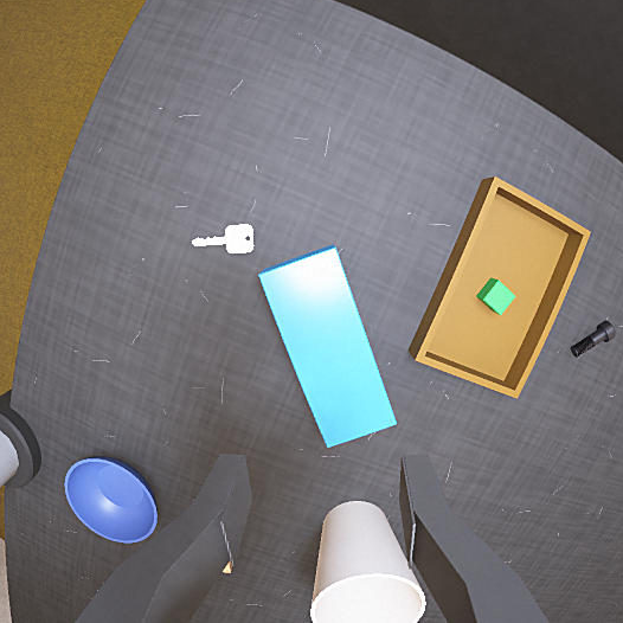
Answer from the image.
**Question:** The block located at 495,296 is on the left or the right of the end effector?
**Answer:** Right.

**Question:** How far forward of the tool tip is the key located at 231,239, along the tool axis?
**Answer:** 21.6 cm.

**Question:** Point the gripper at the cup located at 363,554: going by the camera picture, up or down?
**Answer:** Down.

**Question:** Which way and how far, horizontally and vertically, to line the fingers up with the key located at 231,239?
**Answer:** Left 8.3 cm / up 4.6 cm.

